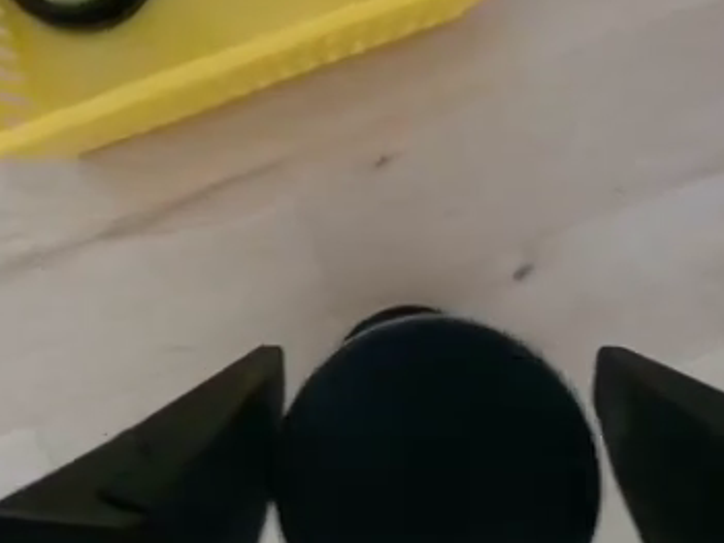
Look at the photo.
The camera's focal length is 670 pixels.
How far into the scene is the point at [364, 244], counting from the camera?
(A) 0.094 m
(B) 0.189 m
(B)
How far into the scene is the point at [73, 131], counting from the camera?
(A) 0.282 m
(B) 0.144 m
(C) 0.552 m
(B)
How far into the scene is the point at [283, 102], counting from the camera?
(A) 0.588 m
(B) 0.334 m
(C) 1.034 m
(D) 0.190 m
(D)
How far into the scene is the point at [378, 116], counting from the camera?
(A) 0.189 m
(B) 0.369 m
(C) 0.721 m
(A)
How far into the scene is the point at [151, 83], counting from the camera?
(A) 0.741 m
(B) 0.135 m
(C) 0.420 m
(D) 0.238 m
(B)
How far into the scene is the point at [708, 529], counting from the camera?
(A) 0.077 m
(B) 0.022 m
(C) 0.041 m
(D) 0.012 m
(A)
